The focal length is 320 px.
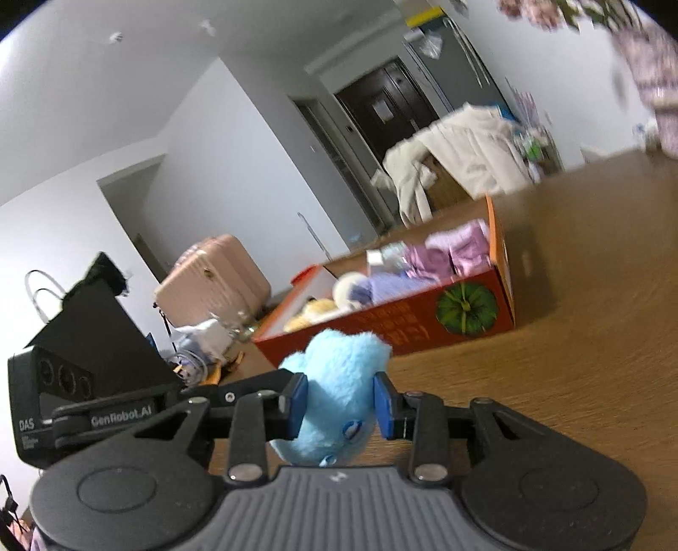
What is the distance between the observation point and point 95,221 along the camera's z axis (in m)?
2.219

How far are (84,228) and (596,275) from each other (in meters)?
3.285

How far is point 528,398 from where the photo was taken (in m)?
0.190

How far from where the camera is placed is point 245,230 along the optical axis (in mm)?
3269

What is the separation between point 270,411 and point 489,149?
1.089 m

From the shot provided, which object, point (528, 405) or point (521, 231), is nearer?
point (528, 405)

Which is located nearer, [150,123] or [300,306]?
[300,306]

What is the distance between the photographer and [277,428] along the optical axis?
9.3 centimetres

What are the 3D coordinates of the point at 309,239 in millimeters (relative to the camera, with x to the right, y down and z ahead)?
(-313, -664, 3092)

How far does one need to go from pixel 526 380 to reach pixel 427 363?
0.349 ft

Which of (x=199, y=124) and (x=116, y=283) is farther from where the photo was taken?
(x=199, y=124)

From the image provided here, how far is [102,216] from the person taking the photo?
2295 mm

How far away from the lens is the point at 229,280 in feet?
2.451

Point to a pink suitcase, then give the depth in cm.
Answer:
[212,280], 74.0 cm

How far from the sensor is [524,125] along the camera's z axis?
185.2 centimetres

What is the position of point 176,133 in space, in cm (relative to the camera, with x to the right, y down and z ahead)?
(-186.5, -195.9, 283.4)

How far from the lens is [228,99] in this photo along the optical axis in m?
2.453

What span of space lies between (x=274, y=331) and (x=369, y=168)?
431.8 centimetres
